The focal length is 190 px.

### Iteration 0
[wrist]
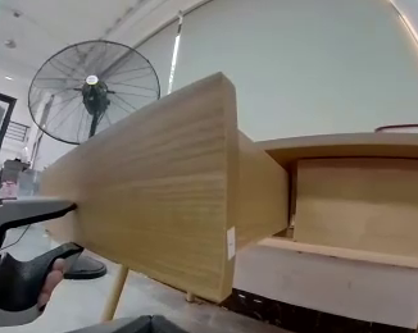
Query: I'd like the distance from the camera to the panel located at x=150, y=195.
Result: around 12.4cm
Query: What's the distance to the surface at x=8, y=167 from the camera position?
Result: around 241.9cm

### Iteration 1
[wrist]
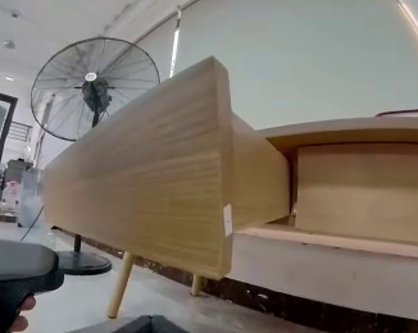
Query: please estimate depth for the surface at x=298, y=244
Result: around 68.3cm
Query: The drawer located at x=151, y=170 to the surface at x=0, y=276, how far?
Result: around 13.7cm
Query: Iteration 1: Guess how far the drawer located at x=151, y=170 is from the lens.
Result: around 12.5cm
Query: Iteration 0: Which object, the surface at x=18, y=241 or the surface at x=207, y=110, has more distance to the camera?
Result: the surface at x=18, y=241
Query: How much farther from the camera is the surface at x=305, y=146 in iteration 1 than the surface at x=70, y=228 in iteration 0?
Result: 11.0cm
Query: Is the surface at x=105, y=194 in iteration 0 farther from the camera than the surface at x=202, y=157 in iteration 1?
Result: yes
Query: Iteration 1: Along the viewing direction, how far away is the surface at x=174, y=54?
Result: around 182.2cm
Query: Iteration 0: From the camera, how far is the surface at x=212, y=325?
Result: around 51.9cm
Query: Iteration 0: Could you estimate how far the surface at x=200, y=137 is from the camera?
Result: around 11.9cm
